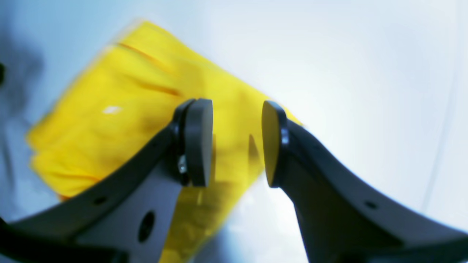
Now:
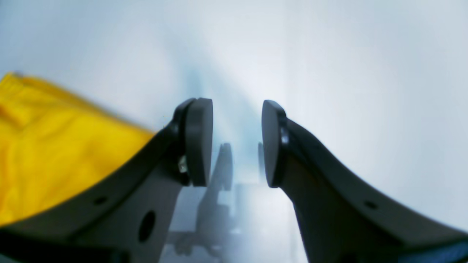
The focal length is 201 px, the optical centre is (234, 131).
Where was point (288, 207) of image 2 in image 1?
hidden
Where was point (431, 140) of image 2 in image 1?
out of view
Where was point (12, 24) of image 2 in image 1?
out of view
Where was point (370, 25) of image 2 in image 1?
out of view
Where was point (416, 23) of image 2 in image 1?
out of view
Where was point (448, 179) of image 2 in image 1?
out of view
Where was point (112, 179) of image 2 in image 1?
on the gripper
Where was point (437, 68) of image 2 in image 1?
out of view
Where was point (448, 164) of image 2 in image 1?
out of view
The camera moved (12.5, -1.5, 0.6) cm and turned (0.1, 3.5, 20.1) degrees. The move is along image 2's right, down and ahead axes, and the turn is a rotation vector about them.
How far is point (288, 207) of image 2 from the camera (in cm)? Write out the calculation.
Match in image 1: hidden, so can't triangulate
Depth by eye ≈ 21.8 cm
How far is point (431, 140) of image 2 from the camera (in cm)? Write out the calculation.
Match in image 1: out of view, so can't triangulate
Depth by eye ≈ 21.4 cm
